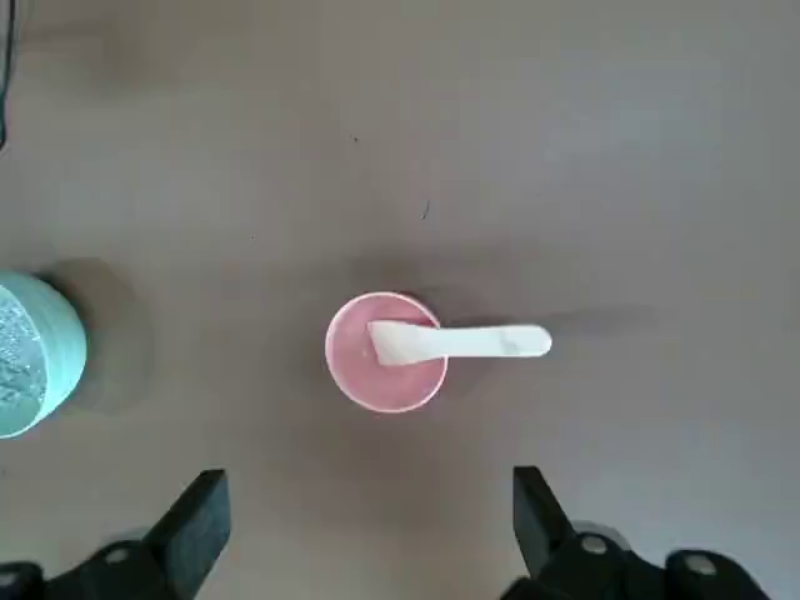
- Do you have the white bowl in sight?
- No
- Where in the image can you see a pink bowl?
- (374, 385)
